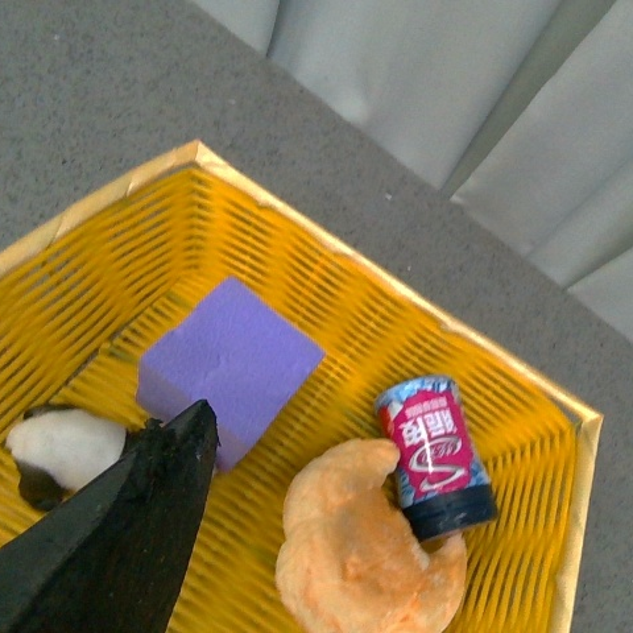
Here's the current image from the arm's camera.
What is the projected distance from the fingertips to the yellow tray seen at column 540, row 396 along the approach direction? 16.0cm
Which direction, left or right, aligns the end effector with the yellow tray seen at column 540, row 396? right
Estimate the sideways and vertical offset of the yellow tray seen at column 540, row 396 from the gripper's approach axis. right: 8.0cm, down: 11.9cm
